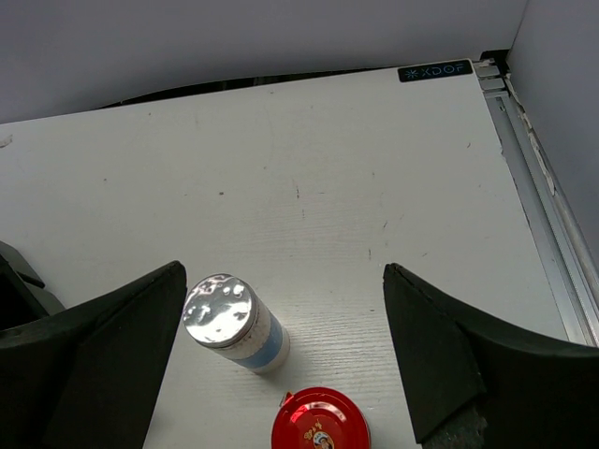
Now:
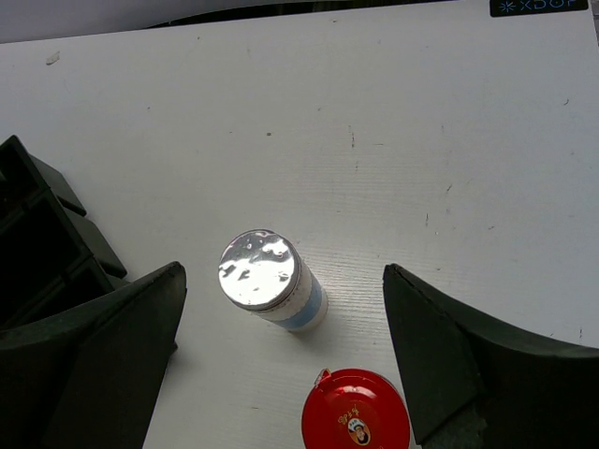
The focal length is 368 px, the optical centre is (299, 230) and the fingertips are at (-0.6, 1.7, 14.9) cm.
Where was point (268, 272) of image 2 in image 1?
[228, 311]
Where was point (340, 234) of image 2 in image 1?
[294, 276]
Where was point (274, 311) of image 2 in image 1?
[237, 347]
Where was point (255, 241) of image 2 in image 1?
[214, 285]
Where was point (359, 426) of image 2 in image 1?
[323, 438]
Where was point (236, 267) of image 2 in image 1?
[198, 310]
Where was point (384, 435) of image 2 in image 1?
[347, 445]
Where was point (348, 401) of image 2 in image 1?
[312, 417]
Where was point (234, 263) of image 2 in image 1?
[196, 306]
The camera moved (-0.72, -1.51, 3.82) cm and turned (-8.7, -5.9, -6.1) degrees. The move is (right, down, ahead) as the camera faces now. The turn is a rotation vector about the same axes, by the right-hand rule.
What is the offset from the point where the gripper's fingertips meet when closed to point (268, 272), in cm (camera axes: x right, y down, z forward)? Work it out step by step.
In image 1: (228, 311)
Lens distortion: small
With the camera's turn undone = (228, 311) rotated by (8.7, 5.9, 6.1) degrees = (263, 247)
Shift in y = 247 - 272 = -25 px
Pixels from centre = 247 - 230 = 17 px
Depth = (focal length * move down - pixels from centre * move ahead) / shift = (368 * (-1.51) - 17 * 3.82) / (-25) = (-555.68 - 64.94) / (-25) = -620.62 / (-25) = 24.8 cm
Right of the camera = (x - centre x) * depth / focal length = (268 - 299) * 24.8 / 368 = -2.1 cm
Down from the camera = (y - centre y) * depth / focal length = (272 - 230) * 24.8 / 368 = 2.8 cm
Offset = (right, down, depth) - fingertips = (-2.1, 2.8, 24.8) - (-0.6, 1.7, 14.9) = (-1.5, 1.1, 9.9) cm
Would the fingertips close on that exact spot? no
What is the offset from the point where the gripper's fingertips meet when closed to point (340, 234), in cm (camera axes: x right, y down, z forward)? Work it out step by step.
In image 1: (294, 276)
Lens distortion: small
With the camera's turn undone = (294, 276) rotated by (8.7, 5.9, 6.1) degrees = (330, 221)
Shift in y = 221 - 234 = -13 px
Pixels from centre = 221 - 230 = -9 px
Depth = (focal length * move down - pixels from centre * move ahead) / shift = (368 * (-1.51) - (-9) * 3.82) / (-13) = (-555.68 - (-34.38)) / (-13) = -521.3 / (-13) = 40.1 cm
Right of the camera = (x - centre x) * depth / focal length = (340 - 299) * 40.1 / 368 = 4.5 cm
Down from the camera = (y - centre y) * depth / focal length = (234 - 230) * 40.1 / 368 = 0.4 cm
Offset = (right, down, depth) - fingertips = (4.5, 0.4, 40.1) - (-0.6, 1.7, 14.9) = (5.1, -1.3, 25.2) cm
Would the fingertips close on that exact spot? no
